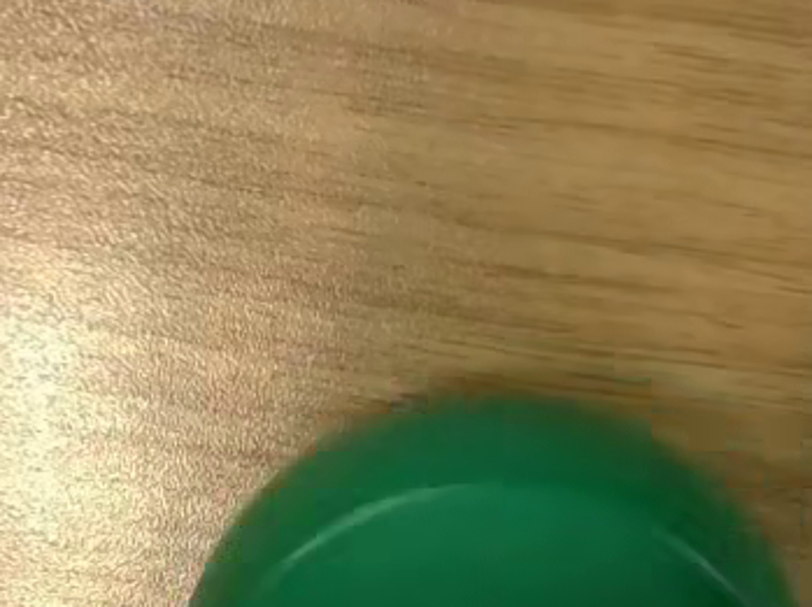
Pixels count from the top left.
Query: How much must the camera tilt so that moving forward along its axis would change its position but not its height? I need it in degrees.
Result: 81
